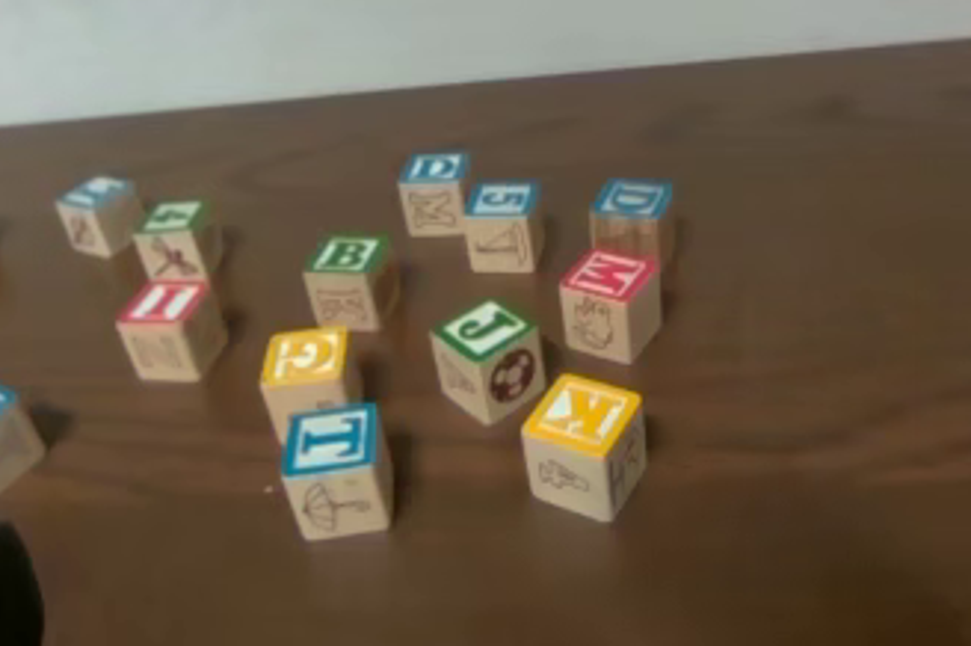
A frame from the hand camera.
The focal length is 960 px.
I need to line up with the yellow block at (587, 410). How far sideways? Measure in m. Tell me briefly.
0.028 m right, roughly.

How far ahead of the fingertips, in the direction they point, is the yellow block at (587, 410)? Measure in m. Tell me briefly.
0.185 m or so.

